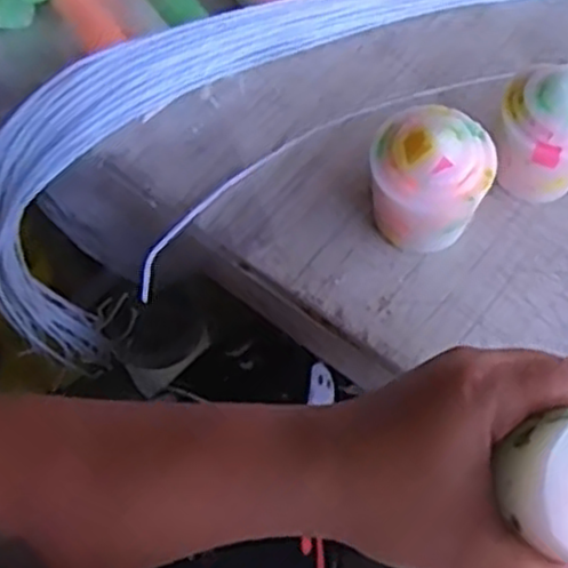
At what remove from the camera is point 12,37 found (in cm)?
47.9

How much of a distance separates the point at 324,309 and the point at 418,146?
9.5cm

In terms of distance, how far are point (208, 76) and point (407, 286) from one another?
0.515ft

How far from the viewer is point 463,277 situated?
0.411m

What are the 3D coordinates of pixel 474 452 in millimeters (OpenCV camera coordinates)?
(66, 58, 288)

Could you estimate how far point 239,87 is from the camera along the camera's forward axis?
456 millimetres

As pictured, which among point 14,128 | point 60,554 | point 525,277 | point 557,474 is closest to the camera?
point 557,474

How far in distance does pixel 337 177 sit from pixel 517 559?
0.217 m

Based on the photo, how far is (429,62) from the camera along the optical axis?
18.46 inches

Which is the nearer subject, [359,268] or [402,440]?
[402,440]

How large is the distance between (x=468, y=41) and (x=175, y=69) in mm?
173

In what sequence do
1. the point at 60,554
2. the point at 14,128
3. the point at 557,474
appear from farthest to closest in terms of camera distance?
the point at 14,128
the point at 60,554
the point at 557,474

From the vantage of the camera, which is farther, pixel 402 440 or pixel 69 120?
pixel 69 120

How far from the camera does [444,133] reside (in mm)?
364

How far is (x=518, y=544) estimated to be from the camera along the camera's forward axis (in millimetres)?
289

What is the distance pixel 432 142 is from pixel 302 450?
14.6 centimetres

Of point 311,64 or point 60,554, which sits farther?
point 311,64

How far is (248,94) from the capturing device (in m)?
0.459

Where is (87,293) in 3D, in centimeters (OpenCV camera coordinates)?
(-18.2, 0.6, 80.7)

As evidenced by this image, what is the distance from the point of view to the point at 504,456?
29.1 centimetres

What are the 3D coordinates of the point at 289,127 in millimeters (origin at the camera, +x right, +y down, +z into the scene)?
(3, -85, 445)

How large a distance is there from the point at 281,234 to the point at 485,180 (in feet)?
0.359

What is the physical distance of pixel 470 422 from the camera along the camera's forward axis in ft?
0.953
